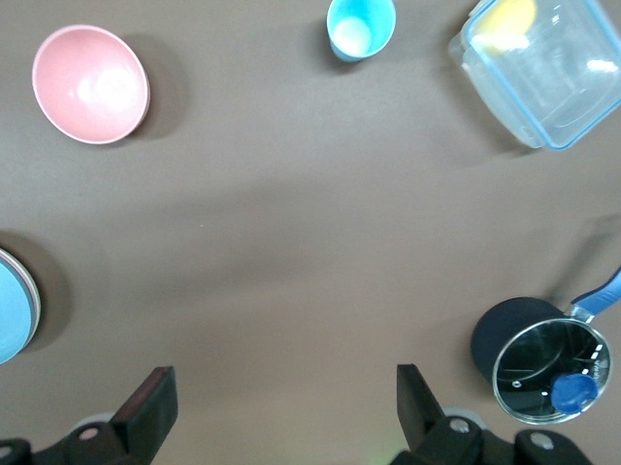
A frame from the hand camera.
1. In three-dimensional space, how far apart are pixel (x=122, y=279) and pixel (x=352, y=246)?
35.1 cm
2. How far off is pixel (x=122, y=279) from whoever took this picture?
56.6 cm
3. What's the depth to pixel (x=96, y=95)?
49.4 cm
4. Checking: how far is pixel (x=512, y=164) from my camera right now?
54.0 cm
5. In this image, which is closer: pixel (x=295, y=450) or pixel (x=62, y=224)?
pixel (x=62, y=224)
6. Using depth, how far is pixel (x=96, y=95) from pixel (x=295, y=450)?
63.5 cm
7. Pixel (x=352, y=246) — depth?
56.3 cm
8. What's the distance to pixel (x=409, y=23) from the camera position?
49.4 cm
